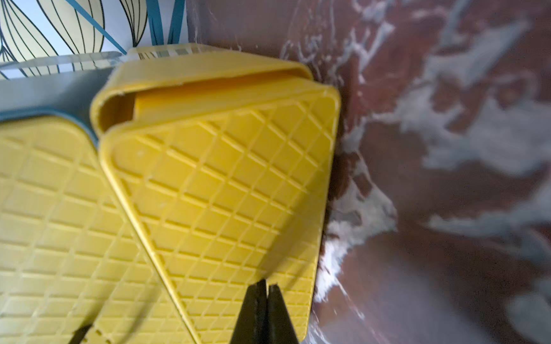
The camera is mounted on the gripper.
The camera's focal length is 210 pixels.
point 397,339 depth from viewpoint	88 mm
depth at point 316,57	85 mm
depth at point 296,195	87 mm
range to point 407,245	72 mm
